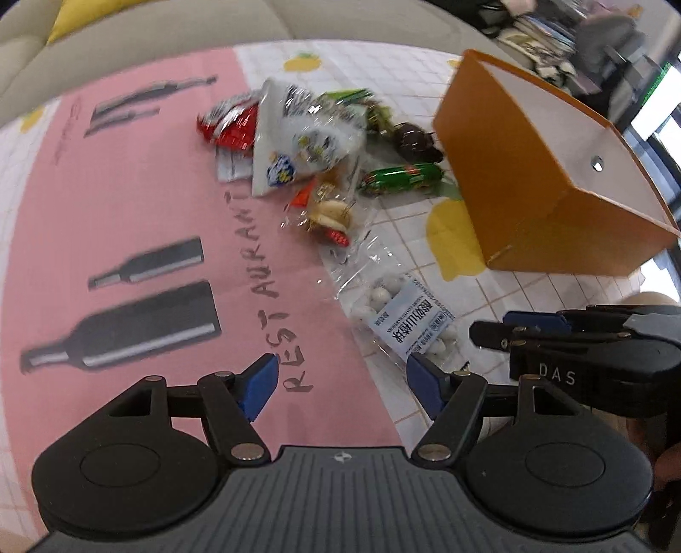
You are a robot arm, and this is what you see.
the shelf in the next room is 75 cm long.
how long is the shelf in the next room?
75 cm
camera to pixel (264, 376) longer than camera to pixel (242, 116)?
Nope.
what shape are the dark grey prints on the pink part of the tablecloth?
they're shaped like bottles.
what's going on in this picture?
a black gripper is held over a table with a pink and white patterned cloth, some packaged snacks and an open cardboard box, with another gripper on the right.
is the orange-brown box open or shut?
it's open, with its inside showing.
